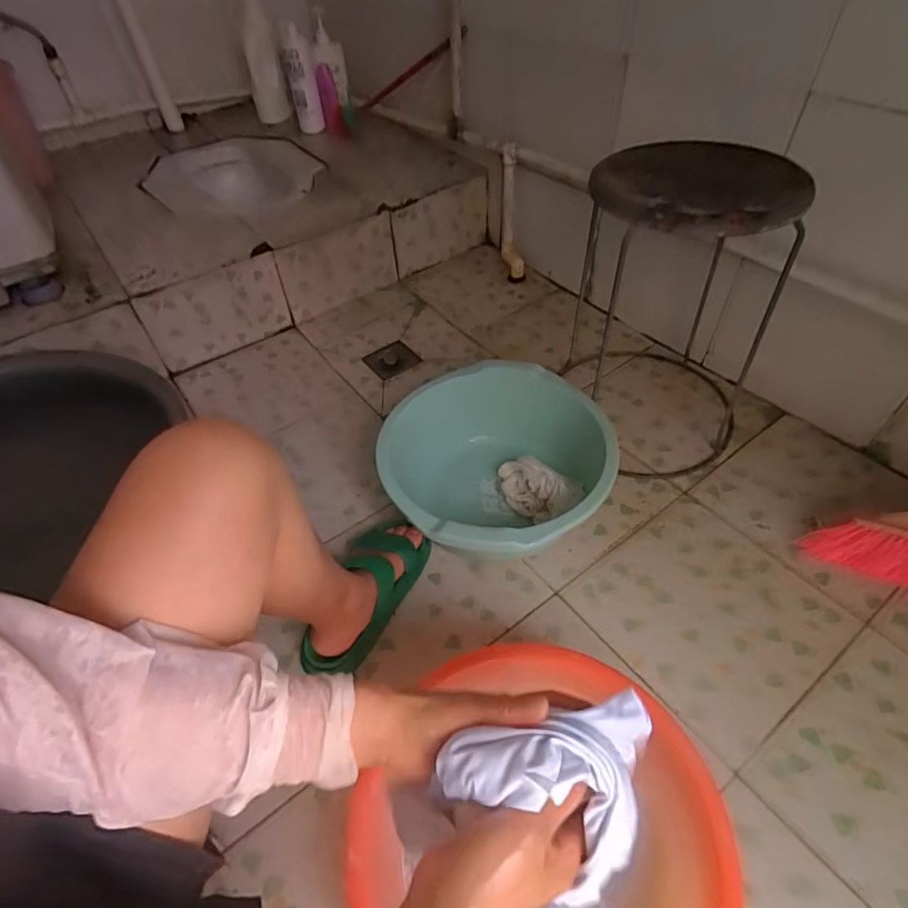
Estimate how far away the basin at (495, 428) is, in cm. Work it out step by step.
Opposite edges: (375, 458), (619, 458)
Actual span: about 39.9 cm
Apparent span = 619 - 375 = 244 px
Focal length: about 530 px
Depth = focal length * actual span / apparent span = 530 * 39.9 / 244 = 86.7 cm
